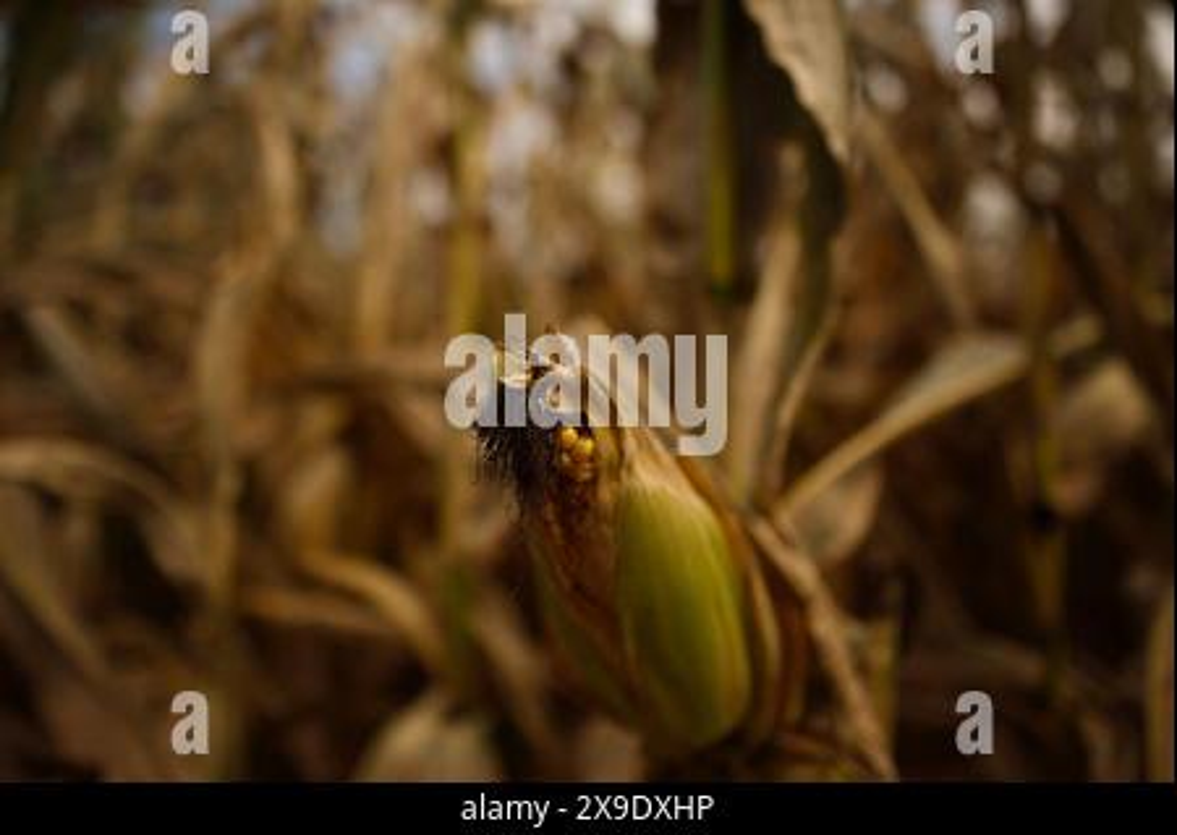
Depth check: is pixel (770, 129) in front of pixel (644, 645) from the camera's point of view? nope
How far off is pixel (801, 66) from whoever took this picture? 29.8 inches
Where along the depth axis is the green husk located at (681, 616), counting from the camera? 28.3 inches
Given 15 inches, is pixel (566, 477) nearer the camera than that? nope
